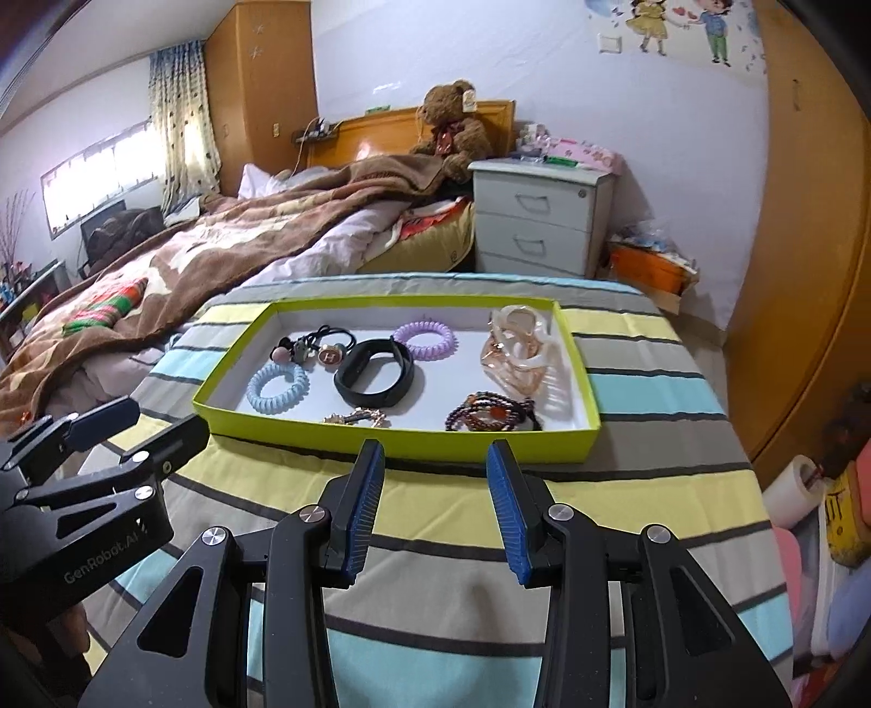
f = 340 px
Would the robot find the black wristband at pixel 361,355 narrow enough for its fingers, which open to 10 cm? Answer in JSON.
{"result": true}
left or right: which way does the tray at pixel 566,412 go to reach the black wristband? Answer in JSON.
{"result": "left"}
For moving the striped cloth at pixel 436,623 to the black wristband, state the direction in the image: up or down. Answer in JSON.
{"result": "up"}
